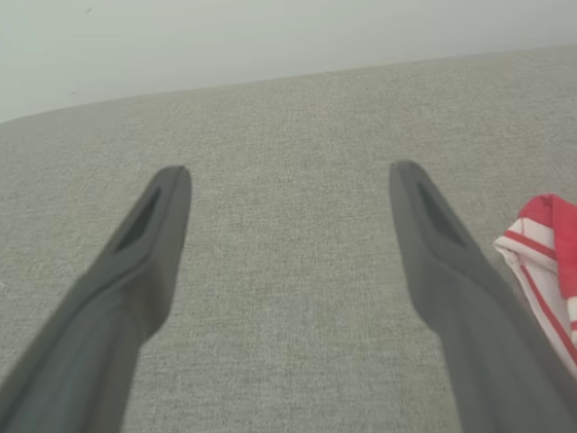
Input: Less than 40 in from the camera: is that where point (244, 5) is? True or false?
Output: True
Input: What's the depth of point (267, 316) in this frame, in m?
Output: 0.244 m.
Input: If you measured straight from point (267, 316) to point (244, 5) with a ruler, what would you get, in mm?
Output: Around 479 mm, point to point.
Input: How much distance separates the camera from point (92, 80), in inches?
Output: It's about 27.5 in away.
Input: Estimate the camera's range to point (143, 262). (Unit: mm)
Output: I'd estimate 88 mm.
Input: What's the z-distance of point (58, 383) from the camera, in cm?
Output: Somewhere near 7.3 cm.
